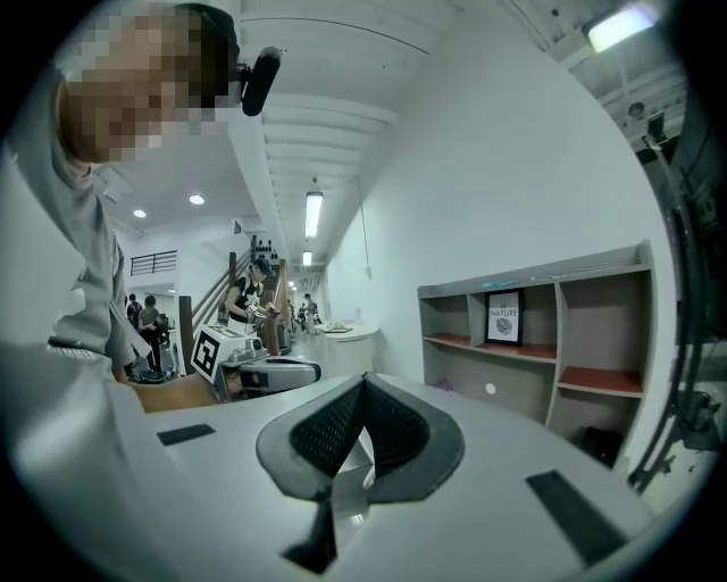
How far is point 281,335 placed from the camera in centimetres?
331.1

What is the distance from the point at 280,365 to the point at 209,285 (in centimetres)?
400.2

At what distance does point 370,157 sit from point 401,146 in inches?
25.00

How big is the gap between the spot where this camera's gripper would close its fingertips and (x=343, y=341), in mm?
1188

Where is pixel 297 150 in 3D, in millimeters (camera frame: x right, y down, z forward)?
(-705, -1466, 1436)

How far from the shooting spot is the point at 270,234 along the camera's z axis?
2.801 m

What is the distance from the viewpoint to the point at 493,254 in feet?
1.911

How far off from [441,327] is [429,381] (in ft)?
0.988

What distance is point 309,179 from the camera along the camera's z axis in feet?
6.274

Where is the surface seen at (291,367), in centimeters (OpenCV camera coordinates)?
(-9.3, 9.8, 19.8)

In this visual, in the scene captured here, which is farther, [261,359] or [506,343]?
[506,343]

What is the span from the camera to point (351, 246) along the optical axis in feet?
7.813

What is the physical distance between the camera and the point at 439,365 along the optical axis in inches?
34.05

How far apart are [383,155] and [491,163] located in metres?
1.146

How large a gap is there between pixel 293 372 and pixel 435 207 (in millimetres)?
1001

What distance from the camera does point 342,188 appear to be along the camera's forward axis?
218.3 cm

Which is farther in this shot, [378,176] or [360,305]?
[360,305]

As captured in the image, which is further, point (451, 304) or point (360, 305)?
point (360, 305)

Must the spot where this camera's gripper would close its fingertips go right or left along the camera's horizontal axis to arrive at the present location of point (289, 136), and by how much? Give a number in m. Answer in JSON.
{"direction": "left", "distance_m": 0.716}

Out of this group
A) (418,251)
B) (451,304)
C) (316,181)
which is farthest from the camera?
(316,181)

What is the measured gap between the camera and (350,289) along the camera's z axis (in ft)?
8.586

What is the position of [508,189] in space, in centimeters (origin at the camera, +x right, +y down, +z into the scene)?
(53.5, -37.7, 47.2)

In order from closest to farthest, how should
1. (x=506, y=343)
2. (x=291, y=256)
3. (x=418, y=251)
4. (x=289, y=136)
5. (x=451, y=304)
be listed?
1. (x=506, y=343)
2. (x=451, y=304)
3. (x=418, y=251)
4. (x=289, y=136)
5. (x=291, y=256)

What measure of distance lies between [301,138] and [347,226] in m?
1.381

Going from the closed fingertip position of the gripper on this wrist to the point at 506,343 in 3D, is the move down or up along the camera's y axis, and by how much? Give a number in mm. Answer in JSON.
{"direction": "down", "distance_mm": 139}

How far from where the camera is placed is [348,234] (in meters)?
2.498

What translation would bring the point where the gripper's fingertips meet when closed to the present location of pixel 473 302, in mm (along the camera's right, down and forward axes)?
(417, -7, 479)
